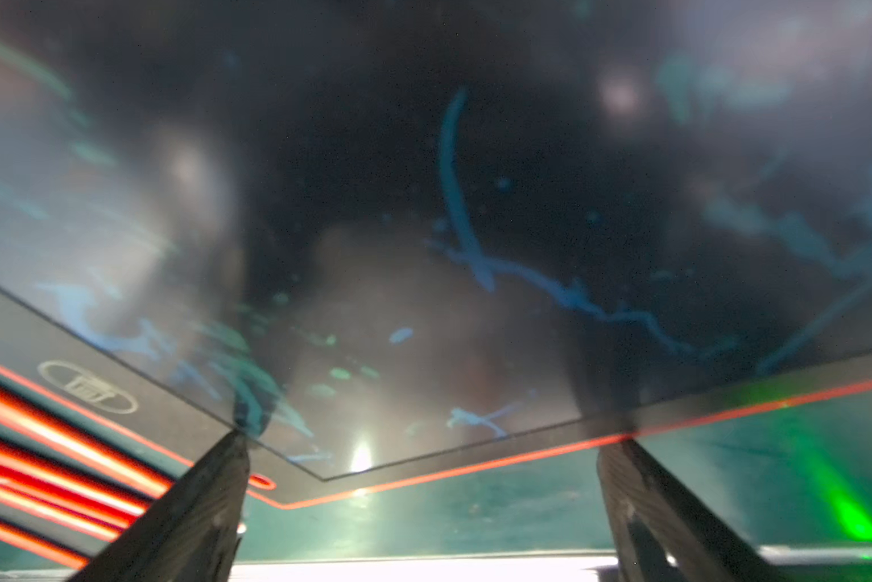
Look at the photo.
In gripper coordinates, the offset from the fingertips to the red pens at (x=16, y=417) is 108 millimetres to the left, 2 millimetres up and 9 millimetres forward.
